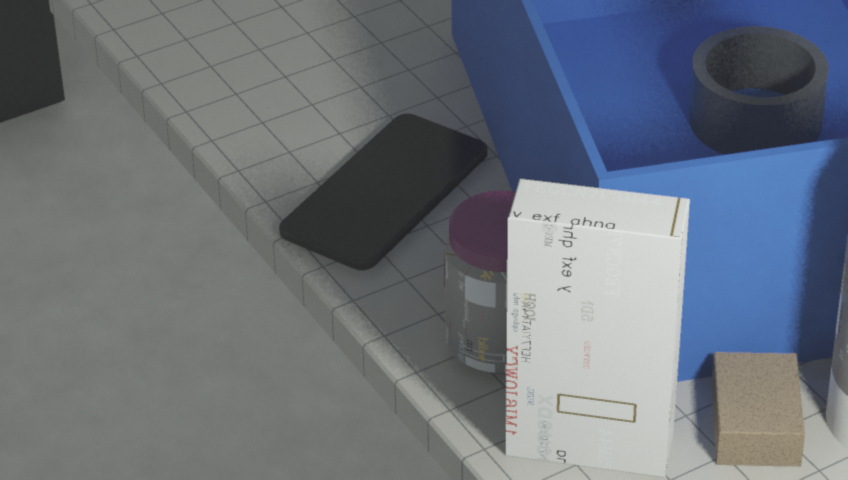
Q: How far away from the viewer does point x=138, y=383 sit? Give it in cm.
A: 258 cm
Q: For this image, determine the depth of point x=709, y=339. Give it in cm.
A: 152 cm
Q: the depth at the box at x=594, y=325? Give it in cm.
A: 141 cm
